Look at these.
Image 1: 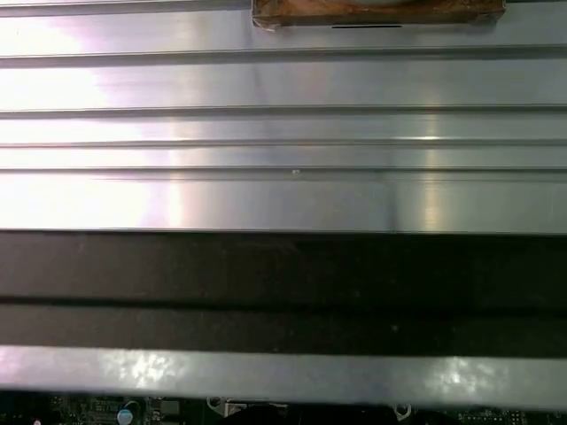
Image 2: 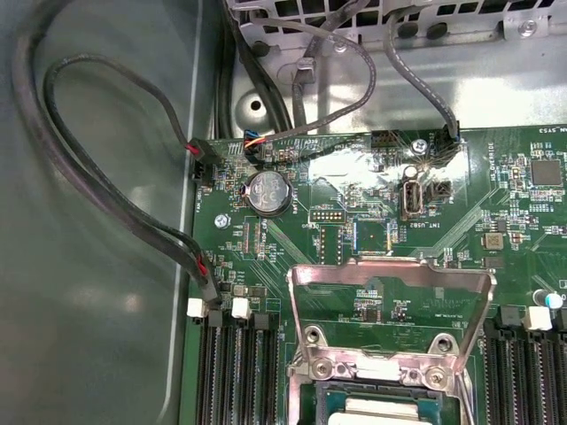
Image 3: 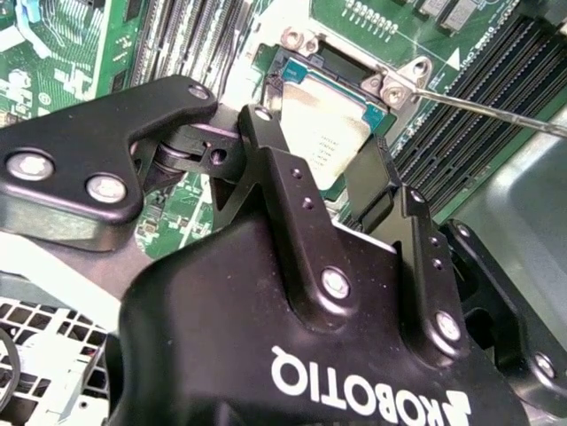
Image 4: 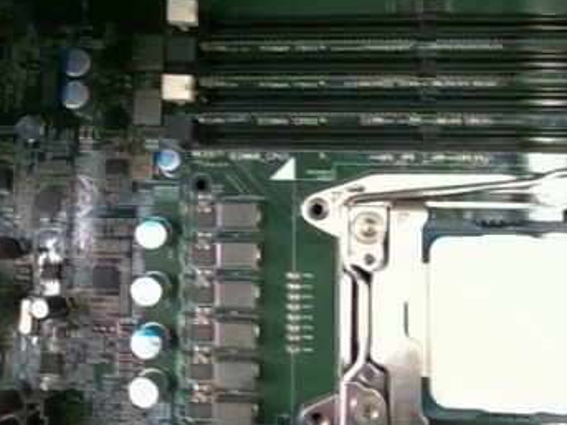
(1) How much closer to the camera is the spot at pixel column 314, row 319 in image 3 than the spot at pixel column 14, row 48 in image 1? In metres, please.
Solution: 0.165
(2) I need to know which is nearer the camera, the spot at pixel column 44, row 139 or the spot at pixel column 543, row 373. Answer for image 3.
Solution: spot at pixel column 44, row 139
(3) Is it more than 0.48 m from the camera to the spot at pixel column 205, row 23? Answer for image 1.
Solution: No.
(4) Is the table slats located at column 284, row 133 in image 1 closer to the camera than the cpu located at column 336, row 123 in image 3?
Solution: No.
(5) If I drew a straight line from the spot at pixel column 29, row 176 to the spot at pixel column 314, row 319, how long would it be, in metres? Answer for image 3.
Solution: 0.059
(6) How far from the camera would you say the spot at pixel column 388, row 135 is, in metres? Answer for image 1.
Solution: 0.217
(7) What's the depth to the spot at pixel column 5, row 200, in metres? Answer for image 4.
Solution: 0.174
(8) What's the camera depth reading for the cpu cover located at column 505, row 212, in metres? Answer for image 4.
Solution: 0.175
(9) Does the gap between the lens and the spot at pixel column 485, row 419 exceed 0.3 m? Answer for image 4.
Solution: No.
